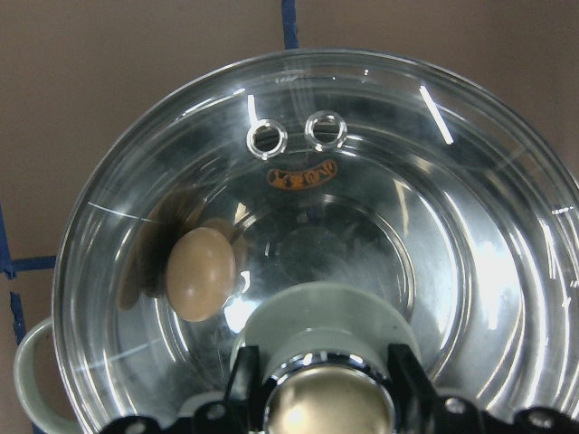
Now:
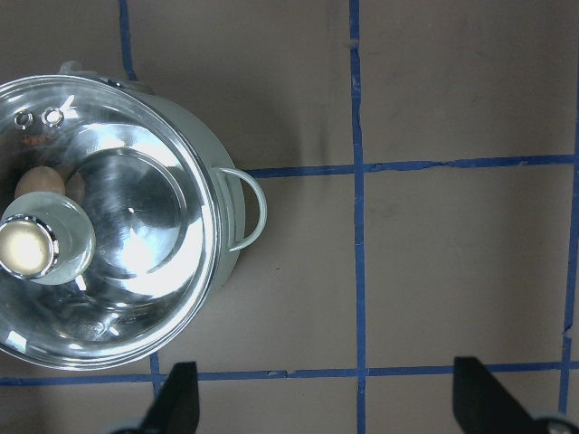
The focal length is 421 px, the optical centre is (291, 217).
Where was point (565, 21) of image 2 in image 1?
out of view
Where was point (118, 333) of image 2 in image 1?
out of view
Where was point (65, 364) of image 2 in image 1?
out of view
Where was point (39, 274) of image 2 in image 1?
out of view
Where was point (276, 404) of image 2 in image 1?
out of view
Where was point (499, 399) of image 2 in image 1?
on the gripper
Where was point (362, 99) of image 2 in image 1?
out of view
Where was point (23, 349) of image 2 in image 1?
out of view
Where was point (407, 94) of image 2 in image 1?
out of view
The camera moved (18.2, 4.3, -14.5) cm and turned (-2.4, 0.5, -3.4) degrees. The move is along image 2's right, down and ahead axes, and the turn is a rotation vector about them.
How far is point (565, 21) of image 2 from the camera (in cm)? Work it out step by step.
In image 1: out of view, so can't triangulate
Estimated depth ≈ 43.2 cm
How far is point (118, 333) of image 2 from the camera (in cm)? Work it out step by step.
In image 1: out of view, so can't triangulate
Estimated depth ≈ 38.4 cm
